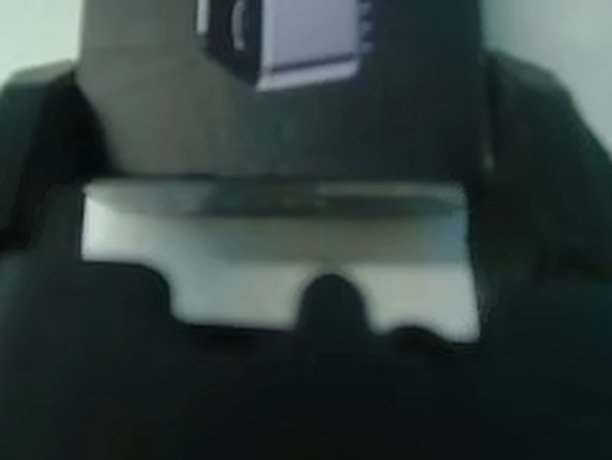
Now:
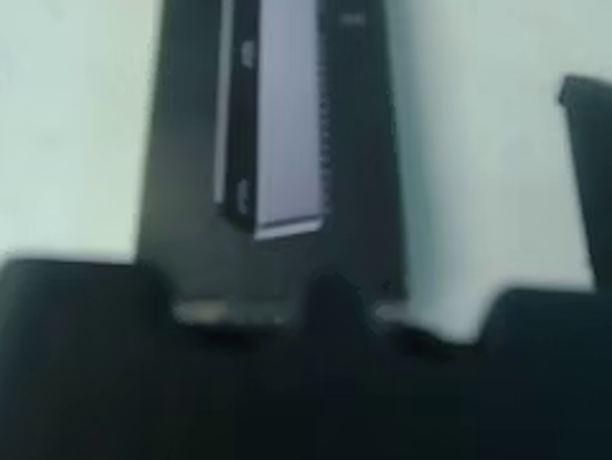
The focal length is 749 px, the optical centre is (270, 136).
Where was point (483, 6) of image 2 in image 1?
out of view
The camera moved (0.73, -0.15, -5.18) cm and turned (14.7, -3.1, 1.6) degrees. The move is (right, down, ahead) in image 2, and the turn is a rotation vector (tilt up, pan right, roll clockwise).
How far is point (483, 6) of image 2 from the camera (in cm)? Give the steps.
In image 1: out of view, so can't triangulate
Estimated depth ~ 20.1 cm
